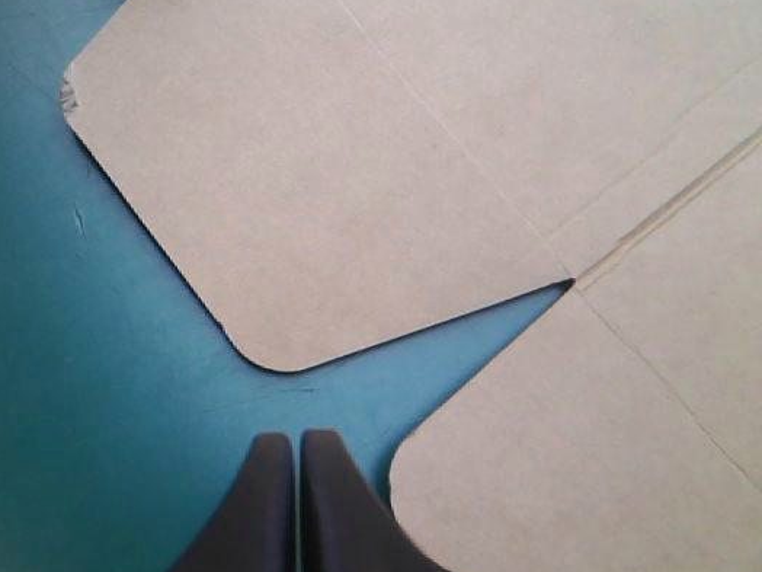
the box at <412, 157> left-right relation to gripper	Right.
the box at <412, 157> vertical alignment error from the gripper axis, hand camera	Up by 32 mm.
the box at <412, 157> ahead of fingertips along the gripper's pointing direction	131 mm.
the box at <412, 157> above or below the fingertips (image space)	Above.
